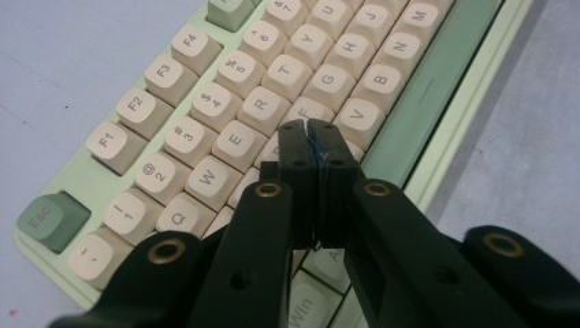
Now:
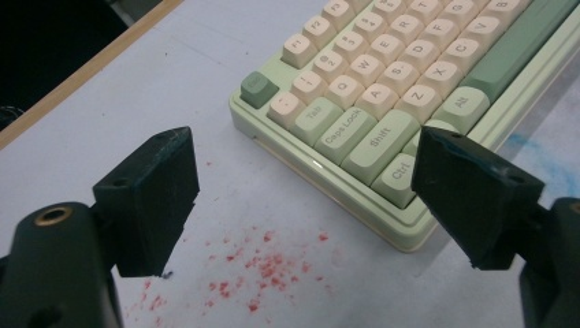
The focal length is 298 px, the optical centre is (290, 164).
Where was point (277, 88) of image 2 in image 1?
[87, 213]
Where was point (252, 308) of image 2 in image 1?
out of view
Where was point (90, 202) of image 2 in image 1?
out of view
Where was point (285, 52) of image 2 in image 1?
[91, 152]
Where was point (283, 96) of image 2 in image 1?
[89, 244]
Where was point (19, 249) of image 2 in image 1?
on the gripper
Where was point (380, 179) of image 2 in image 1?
out of view
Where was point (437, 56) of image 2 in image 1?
hidden
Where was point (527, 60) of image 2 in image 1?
[413, 165]
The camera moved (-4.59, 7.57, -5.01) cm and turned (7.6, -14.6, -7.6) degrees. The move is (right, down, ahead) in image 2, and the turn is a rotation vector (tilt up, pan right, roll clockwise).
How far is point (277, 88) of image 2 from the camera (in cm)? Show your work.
Same point in image 1: (87, 213)
Lens distortion: small
Corrected for the turn = (87, 213) rotated by (-7.6, 14.6, 7.6) degrees = (174, 226)
Disparity in y = 226 − 88 = 138 px
Pixels from centre = 226 − 164 = 62 px
Depth = (focal length × move down − pixels from centre × move ahead) ÷ disparity = (298 × 7.57 − 62 × (-5.01)) ÷ 138 = (2255.86 − (-310.62)) ÷ 138 = 2566.48 ÷ 138 = 18.6 cm
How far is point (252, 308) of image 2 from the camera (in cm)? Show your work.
Same point in image 1: out of view, so can't triangulate
Depth by eye ≈ 15.1 cm
